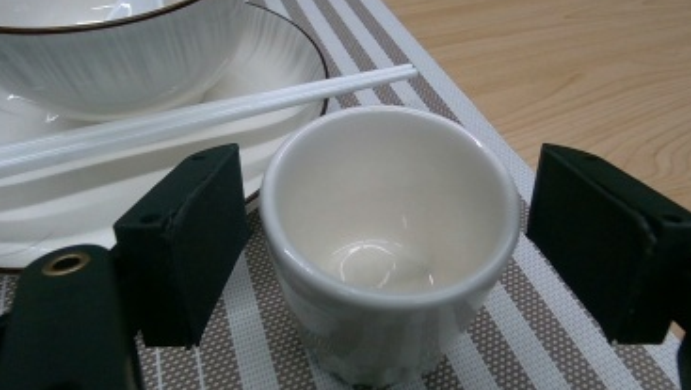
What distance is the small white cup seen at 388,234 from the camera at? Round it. 15 centimeters.
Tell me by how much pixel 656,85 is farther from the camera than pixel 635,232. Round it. 17 centimeters.
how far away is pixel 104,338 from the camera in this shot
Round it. 6 centimeters.
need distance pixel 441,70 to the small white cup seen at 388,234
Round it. 14 centimeters.
